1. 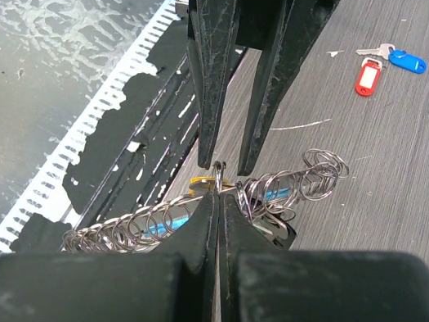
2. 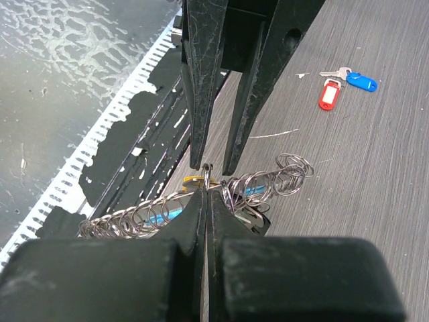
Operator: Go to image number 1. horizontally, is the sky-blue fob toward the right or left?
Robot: Right
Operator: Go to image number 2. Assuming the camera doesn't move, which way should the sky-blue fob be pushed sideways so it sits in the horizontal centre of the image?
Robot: Left
